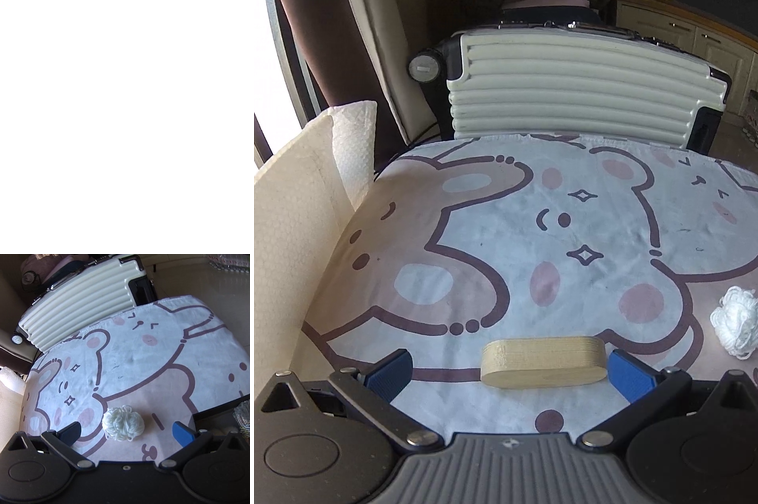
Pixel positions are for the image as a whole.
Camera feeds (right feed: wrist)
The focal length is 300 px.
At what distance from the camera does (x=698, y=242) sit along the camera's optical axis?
301 mm

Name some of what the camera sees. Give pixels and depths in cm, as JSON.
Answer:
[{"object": "ribbed suitcase", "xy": [571, 85], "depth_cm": 39.5}, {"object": "paper towel roll", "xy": [265, 271], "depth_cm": 20.6}, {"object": "cartoon-print cloth", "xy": [590, 231], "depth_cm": 31.6}, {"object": "wooden block", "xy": [543, 362], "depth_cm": 18.2}]

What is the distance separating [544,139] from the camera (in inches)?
17.51

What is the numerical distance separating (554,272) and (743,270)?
0.24m

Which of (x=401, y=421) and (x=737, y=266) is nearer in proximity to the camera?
(x=401, y=421)

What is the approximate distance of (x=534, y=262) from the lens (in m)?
0.29

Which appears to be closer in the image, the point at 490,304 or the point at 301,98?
the point at 490,304

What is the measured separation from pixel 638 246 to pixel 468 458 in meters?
0.30

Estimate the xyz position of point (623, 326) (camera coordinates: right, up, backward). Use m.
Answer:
(0.102, -0.064, -0.237)

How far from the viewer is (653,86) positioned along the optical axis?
37.7 cm

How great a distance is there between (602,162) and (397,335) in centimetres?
35.5

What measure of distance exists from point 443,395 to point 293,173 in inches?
10.49

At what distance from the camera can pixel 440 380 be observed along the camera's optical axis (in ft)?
0.71

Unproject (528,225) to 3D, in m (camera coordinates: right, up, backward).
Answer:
(0.025, 0.029, -0.325)

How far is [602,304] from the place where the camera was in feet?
0.83

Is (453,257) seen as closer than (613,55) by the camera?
Yes

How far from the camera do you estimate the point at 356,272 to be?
30.3 cm

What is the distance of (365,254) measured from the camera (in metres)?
0.32
